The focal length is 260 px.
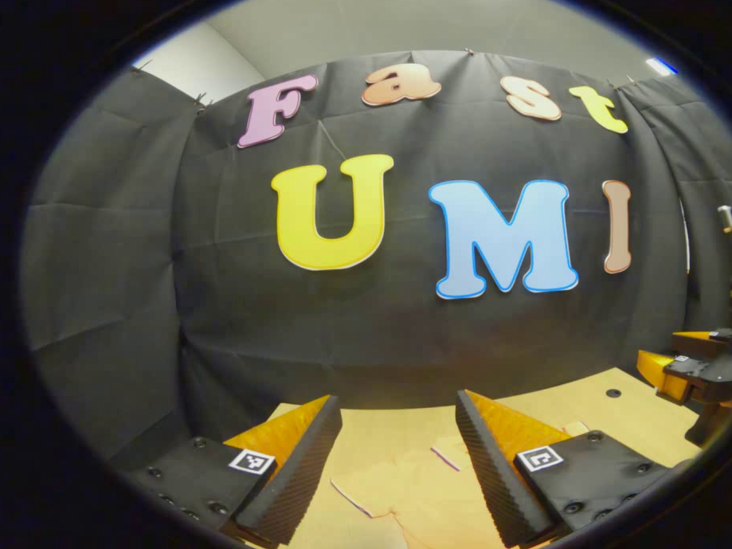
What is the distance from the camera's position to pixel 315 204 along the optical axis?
2.266 feet

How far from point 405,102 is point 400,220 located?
18.53 inches

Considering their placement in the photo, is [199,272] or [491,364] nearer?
[491,364]

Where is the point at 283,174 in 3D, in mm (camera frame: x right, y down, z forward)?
(-263, -348, 702)

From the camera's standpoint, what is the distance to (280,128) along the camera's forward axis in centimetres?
71.9

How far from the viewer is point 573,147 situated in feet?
1.611

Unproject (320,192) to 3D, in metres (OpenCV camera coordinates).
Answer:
(-0.135, -0.266, 0.691)

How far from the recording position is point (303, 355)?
68.0 centimetres

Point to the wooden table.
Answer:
(628, 418)

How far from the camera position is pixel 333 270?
0.674 metres

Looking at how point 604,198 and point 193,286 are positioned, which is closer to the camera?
point 604,198

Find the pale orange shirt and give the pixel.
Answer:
(405,497)

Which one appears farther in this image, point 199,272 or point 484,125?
point 199,272

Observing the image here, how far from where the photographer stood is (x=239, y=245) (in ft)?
2.351

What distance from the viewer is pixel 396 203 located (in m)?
0.652

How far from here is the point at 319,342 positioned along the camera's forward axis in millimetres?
674

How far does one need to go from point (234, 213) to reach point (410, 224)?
0.554 metres

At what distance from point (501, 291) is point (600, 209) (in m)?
0.454

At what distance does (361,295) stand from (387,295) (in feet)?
0.225
